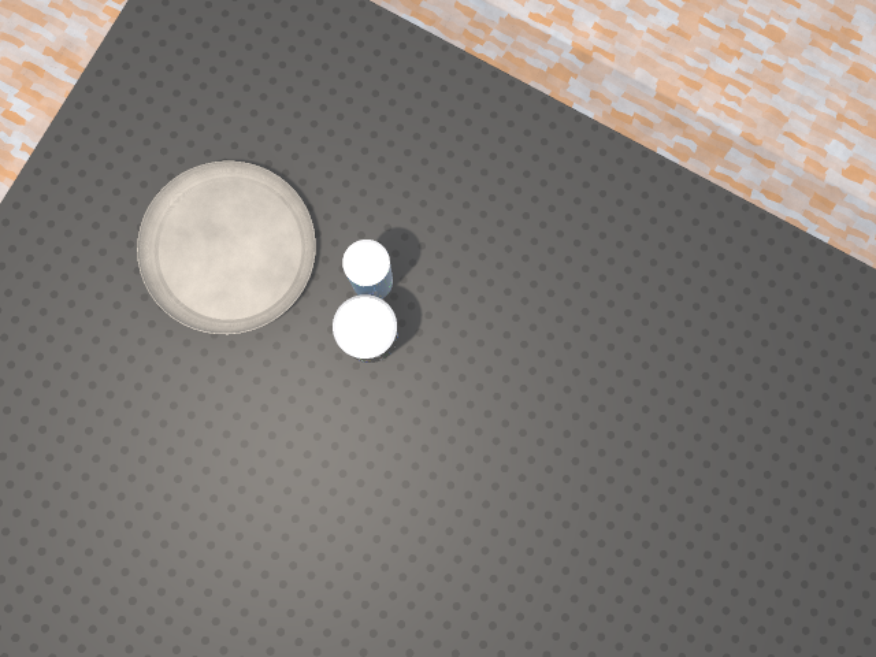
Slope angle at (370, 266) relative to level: 0°
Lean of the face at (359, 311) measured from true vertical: 90°
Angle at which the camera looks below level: 84°
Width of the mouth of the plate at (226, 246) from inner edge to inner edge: 22.3 centimetres
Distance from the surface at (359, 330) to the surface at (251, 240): 22.3 centimetres
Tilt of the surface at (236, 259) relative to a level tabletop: 0°
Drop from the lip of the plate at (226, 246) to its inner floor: 1.8 centimetres
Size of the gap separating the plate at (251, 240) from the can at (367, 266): 5.0 centimetres
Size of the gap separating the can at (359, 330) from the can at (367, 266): 0.7 centimetres
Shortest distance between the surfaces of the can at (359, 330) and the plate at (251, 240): 6.4 centimetres
